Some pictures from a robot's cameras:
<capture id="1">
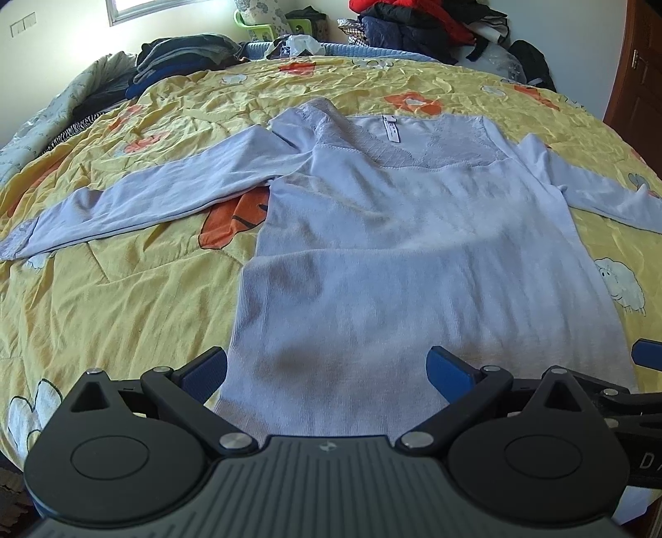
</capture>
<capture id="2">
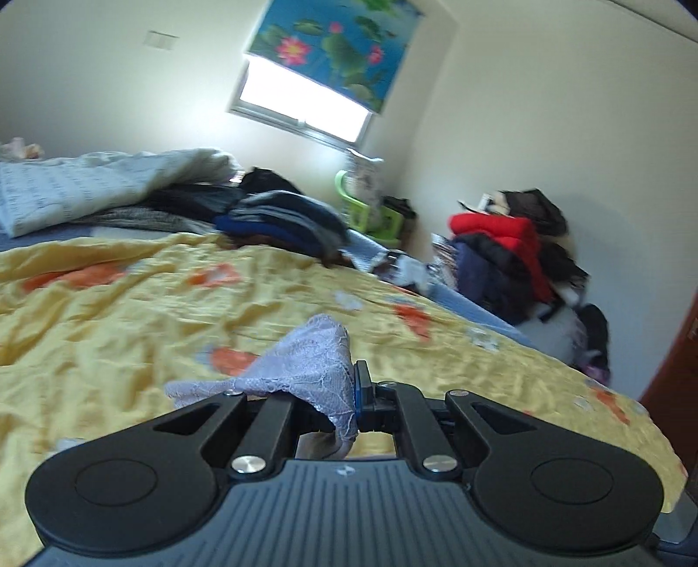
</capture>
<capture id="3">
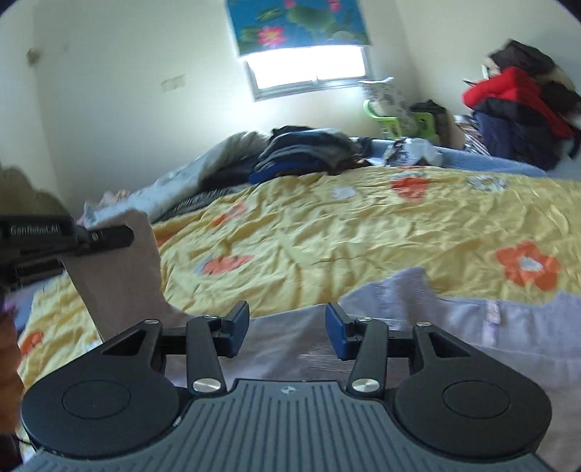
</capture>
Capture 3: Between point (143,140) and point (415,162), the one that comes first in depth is point (415,162).
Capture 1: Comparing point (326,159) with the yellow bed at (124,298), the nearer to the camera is the yellow bed at (124,298).
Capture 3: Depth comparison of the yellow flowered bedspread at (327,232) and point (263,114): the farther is point (263,114).
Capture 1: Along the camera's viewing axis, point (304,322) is 187 millimetres out.
